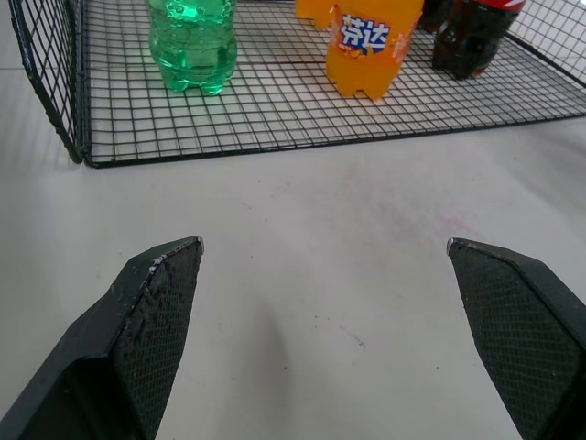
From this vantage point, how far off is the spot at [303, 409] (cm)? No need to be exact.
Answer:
about 13 cm
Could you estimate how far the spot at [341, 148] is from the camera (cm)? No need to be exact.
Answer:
about 25 cm
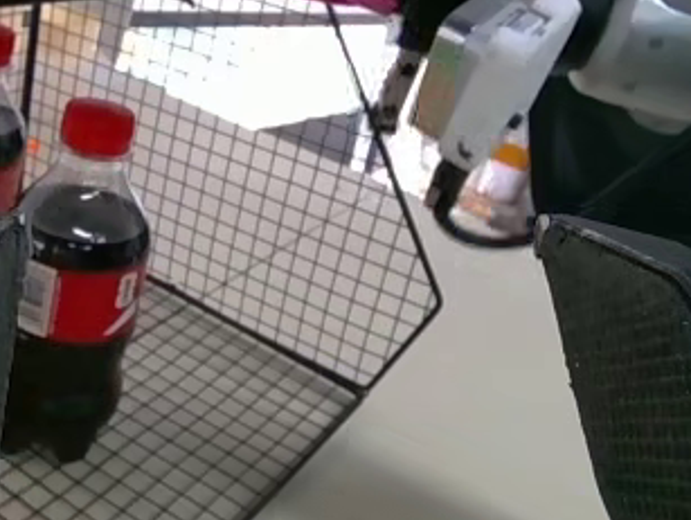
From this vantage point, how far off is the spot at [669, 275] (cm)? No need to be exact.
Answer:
about 8 cm
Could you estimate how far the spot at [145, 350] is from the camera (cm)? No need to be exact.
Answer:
about 46 cm
